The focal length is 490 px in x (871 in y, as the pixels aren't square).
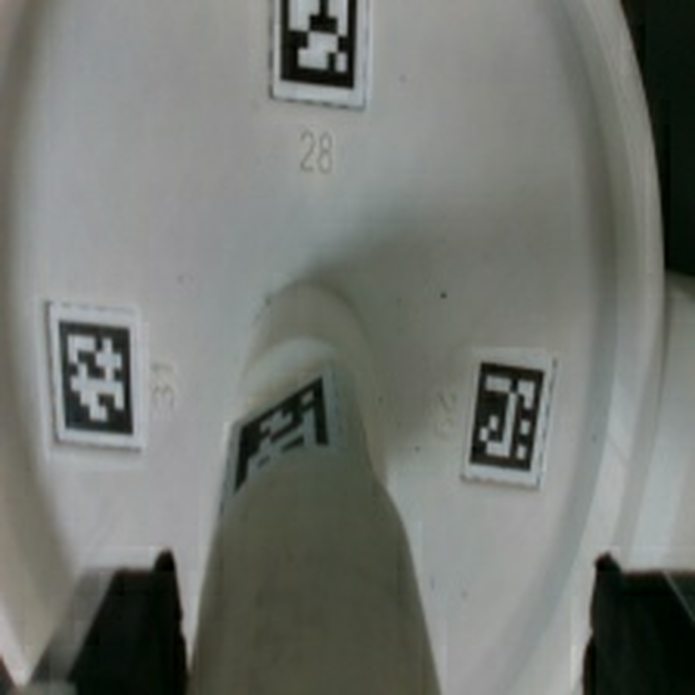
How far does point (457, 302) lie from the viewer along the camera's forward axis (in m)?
0.149

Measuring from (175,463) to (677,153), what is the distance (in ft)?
0.528

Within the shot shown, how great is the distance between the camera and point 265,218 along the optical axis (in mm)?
141

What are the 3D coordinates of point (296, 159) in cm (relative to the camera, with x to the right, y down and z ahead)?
(-1.6, -2.9, 13.8)

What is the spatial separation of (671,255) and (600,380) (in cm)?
3.0

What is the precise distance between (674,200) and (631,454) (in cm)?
4.5

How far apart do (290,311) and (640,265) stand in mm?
99

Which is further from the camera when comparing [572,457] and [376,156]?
[572,457]

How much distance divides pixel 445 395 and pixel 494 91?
5.3 centimetres

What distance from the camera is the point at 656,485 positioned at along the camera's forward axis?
0.146 m

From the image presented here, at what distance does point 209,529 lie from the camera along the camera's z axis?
16.1 cm

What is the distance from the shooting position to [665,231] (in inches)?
5.83

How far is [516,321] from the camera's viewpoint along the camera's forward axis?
150 mm

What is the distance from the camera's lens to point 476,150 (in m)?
0.140

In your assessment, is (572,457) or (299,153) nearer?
(299,153)

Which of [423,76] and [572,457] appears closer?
[423,76]

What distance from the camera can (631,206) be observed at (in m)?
0.138

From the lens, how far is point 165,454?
155 mm

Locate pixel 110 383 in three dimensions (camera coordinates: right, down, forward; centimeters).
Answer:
(-7.3, 0.7, 14.9)

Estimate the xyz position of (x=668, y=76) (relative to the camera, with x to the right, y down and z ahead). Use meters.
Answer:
(0.090, -0.043, 0.139)
